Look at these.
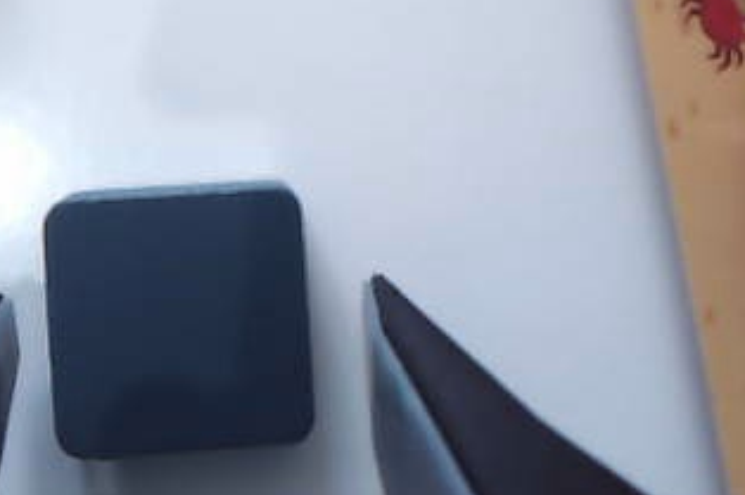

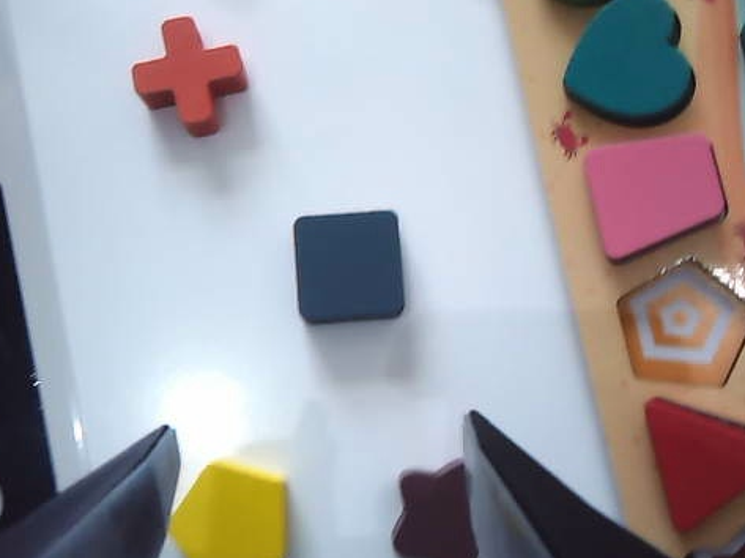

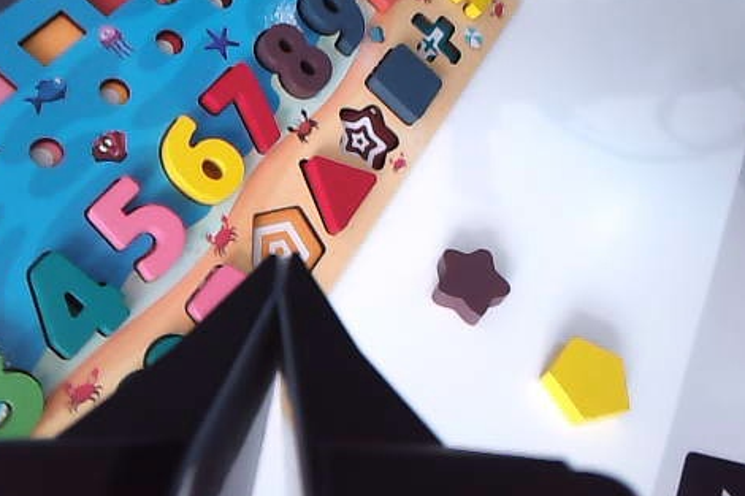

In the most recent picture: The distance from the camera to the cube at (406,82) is 358 millimeters.
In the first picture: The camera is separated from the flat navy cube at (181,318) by 144 millimeters.
